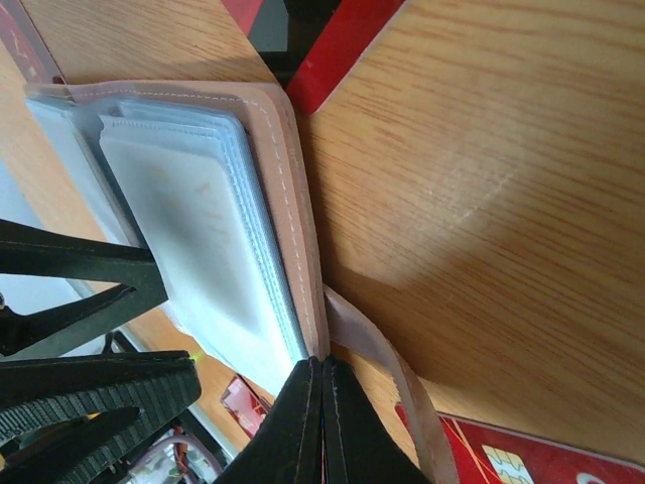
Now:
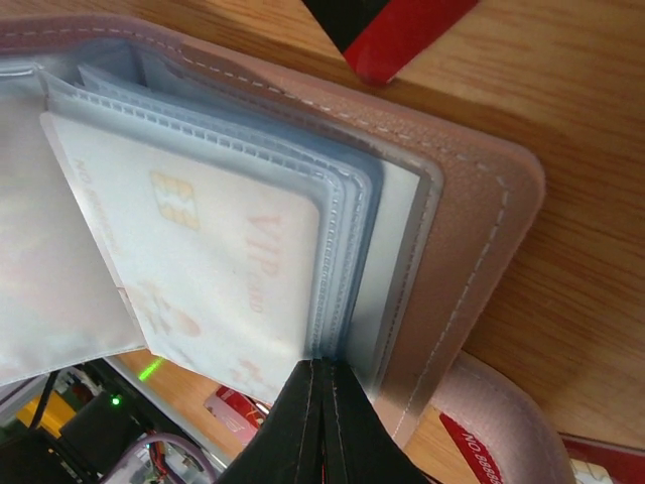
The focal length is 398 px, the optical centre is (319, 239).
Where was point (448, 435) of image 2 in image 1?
[404, 427]
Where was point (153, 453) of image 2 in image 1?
[176, 451]
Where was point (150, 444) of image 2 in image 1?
[175, 443]
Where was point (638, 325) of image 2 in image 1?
[513, 316]
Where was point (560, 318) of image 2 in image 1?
[461, 310]
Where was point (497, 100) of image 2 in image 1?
[386, 127]
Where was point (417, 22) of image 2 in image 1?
[328, 68]
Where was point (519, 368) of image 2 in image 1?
[443, 358]
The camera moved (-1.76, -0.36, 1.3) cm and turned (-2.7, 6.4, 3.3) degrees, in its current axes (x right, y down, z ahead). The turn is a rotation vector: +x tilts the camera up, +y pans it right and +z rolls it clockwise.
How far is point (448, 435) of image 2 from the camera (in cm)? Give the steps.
Match in image 1: (404, 427)
Lens distortion: small
Without the rotation = (404, 427) rotated by (2.7, -6.4, -3.3) degrees = (367, 398)
Shift in x = 367 - 448 = -81 px
Pixels from centre = 367 - 319 = 48 px
Depth = (focal length · move right - pixels from centre · move ahead) / shift = (398 · (-1.76) - 48 · 1.3) / (-81) = (-700.48 - 62.4) / (-81) = -762.88 / (-81) = 9.4 cm
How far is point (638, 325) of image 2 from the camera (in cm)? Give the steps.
Match in image 1: (513, 316)
Lens distortion: small
Without the rotation = (513, 316) rotated by (2.7, -6.4, -3.3) degrees = (463, 284)
Shift in x = 463 - 638 = -175 px
Pixels from centre = 463 - 319 = 144 px
Depth = (focal length · move right - pixels from centre · move ahead) / shift = (398 · (-1.76) - 144 · 1.3) / (-175) = (-700.48 - 187.2) / (-175) = -887.68 / (-175) = 5.1 cm
